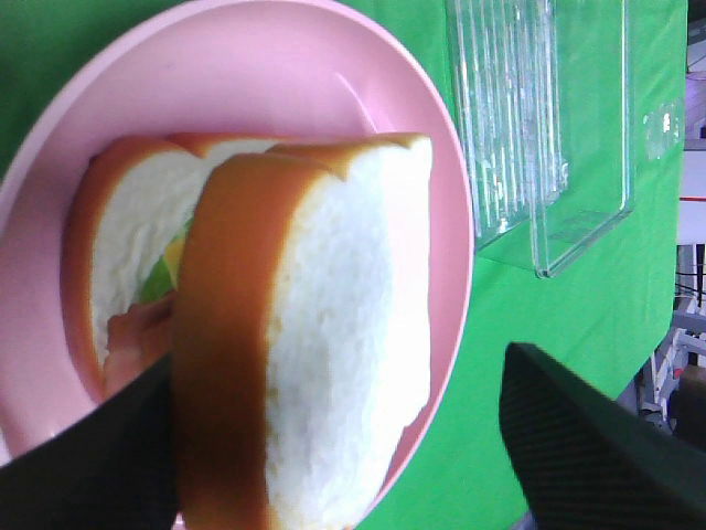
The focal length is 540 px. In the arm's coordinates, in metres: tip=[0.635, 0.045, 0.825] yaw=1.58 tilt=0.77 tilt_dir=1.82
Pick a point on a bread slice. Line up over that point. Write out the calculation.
Bread slice: pixel (300, 369)
Spot straight below the gripper: (350, 383)
Gap right in the picture ≈ -0.019 m
Gap up in the picture ≈ 0.012 m
Picture right, in the arm's axes = (cos(yaw), sin(yaw)) = (cos(1.58), sin(1.58)) = (-0.009, 1.000)
Picture up, in the arm's axes = (-sin(yaw), cos(yaw)) = (-1.000, -0.009)
Move = gap right × picture right + gap up × picture up = -0.019 × (-0.009, 1.000) + 0.012 × (-1.000, -0.009) = (-0.012, -0.019) m
Goal = tip + move = (0.635, 0.045) + (-0.012, -0.019) = (0.623, 0.026) m
Length of the move = √((-0.012)² + (-0.019)²) = 0.022 m
Lined up before moving (within 0.02 m)? 0.022 ≥ 0.02, so no
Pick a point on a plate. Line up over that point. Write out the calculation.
Plate: pixel (254, 66)
Spot straight below the gripper: (350, 383)
Gap right in the picture ≈ 0.037 m (as if seen from straight overhead; perspective puts the point's pixel left of the landing spot)
Gap up in the picture ≈ 0.077 m
Picture right, in the arm's axes = (cos(yaw), sin(yaw)) = (cos(1.58), sin(1.58)) = (-0.009, 1.000)
Picture up, in the arm's axes = (-sin(yaw), cos(yaw)) = (-1.000, -0.009)
Move = gap right × picture right + gap up × picture up = 0.037 × (-0.009, 1.000) + 0.077 × (-1.000, -0.009) = (-0.077, 0.036) m
Goal = tip + move = (0.635, 0.045) + (-0.077, 0.036) = (0.558, 0.081) m
Length of the move = √((-0.077)² + 0.036²) = 0.085 m
Lined up before moving (within 0.02 m)? 0.085 ≥ 0.02, so no
